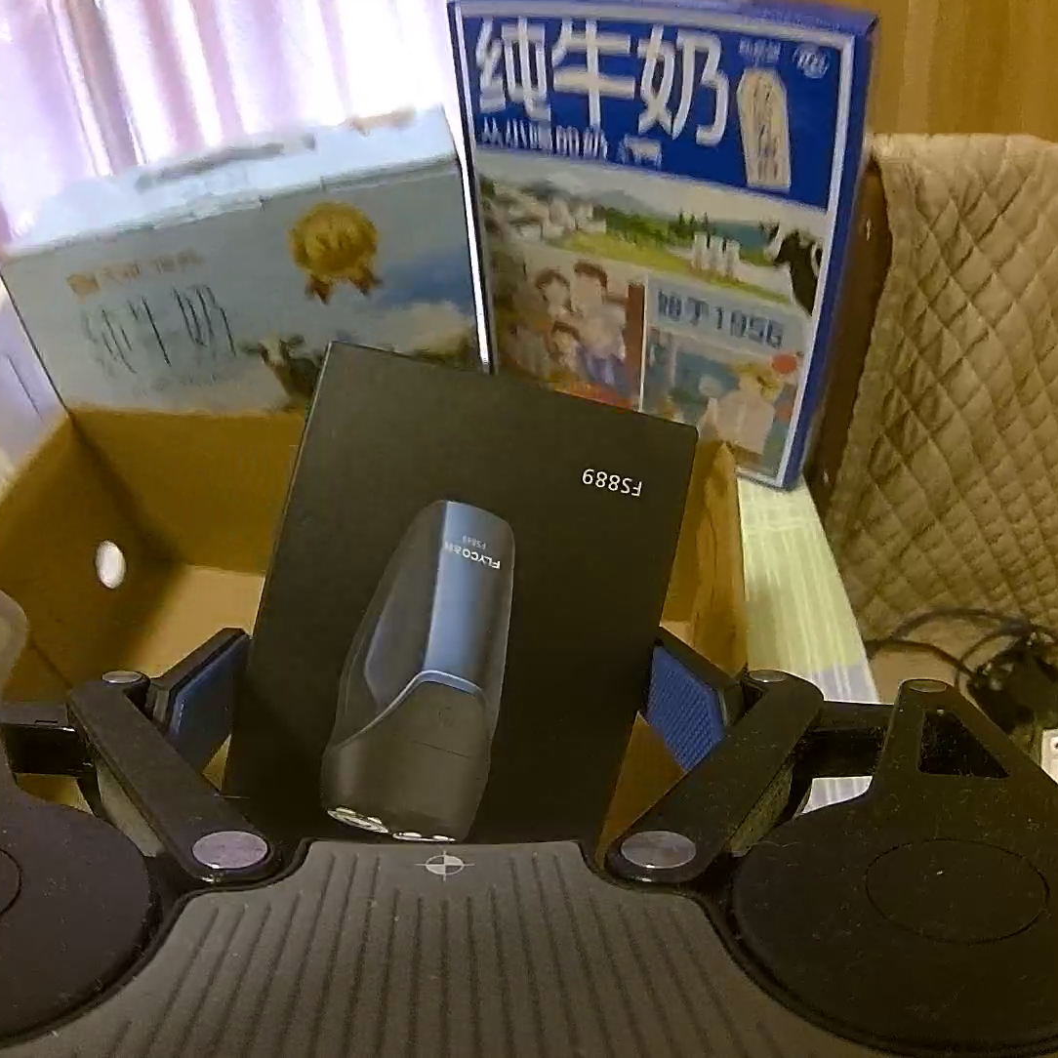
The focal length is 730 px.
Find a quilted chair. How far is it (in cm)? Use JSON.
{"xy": [1032, 395], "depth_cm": 45.5}
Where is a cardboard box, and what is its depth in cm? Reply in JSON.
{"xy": [151, 512], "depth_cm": 39.9}
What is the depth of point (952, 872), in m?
0.045
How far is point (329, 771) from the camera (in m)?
0.107
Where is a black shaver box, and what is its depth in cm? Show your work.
Position in the image: (475, 571)
Edges: (265, 579), (648, 664)
Span in the image = sqrt((648 - 265)**2 + (664 - 579)**2) = 392 px
Physical span ~ 6.5 cm
Depth = focal length * physical span / span in the image = 730 * 6.5 / 392 = 12.1 cm
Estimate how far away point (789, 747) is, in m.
0.073
